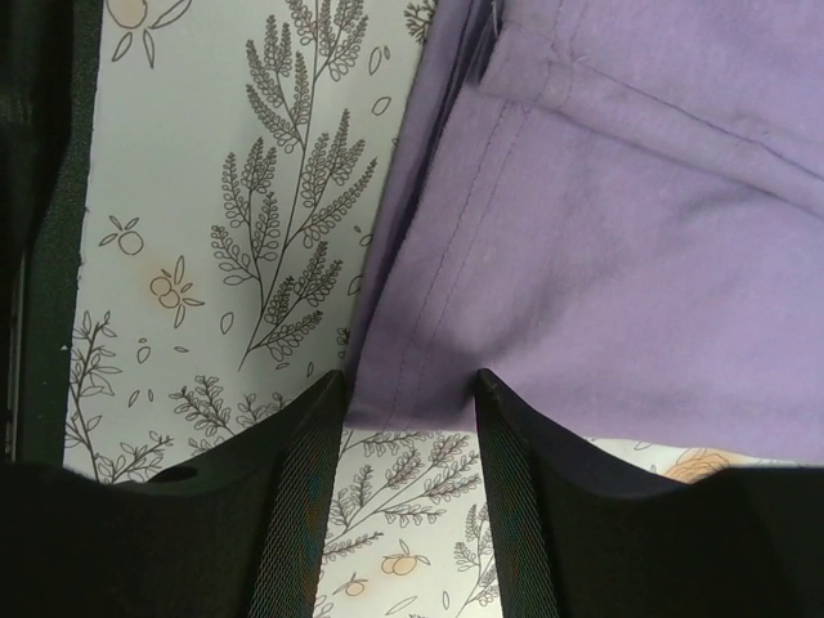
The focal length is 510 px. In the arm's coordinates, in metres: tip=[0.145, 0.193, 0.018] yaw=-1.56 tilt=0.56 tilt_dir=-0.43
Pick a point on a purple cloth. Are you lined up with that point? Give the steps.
Purple cloth: pixel (613, 247)
Spot straight below the gripper: (403, 371)
Error right in the image: about 0.066 m
Error up in the image: about 0.035 m
Image right, in the arm's axes = (cos(yaw), sin(yaw)) = (cos(-1.56), sin(-1.56)) = (0.011, -1.000)
Image up, in the arm's axes = (-sin(yaw), cos(yaw)) = (1.000, 0.011)
Move = error right * image right + error up * image up = 0.066 * (0.011, -1.000) + 0.035 * (1.000, 0.011) = (0.036, -0.066) m
Goal = tip + move = (0.145, 0.193) + (0.036, -0.066) = (0.181, 0.127) m
Length of the move = sqrt(0.036^2 + (-0.066)^2) = 0.075 m
Lined up (within 0.02 m)? 0.075 >= 0.02, so no
